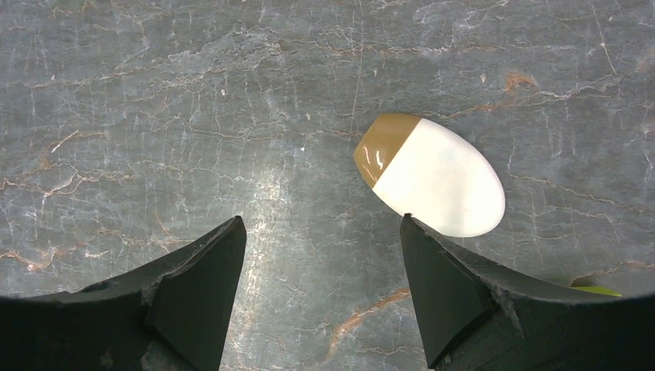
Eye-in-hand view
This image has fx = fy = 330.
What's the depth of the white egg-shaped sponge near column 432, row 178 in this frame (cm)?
20.4 cm, roughly.
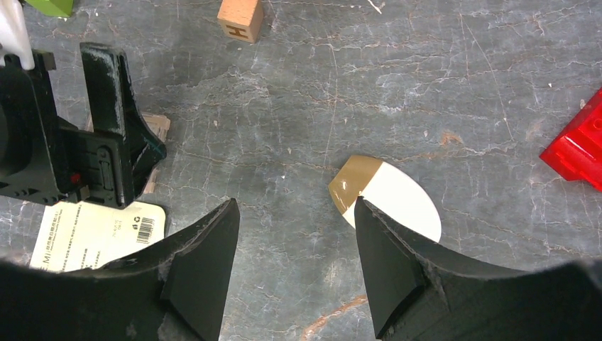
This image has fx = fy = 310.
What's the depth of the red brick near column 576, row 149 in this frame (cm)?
25.5 cm, roughly.
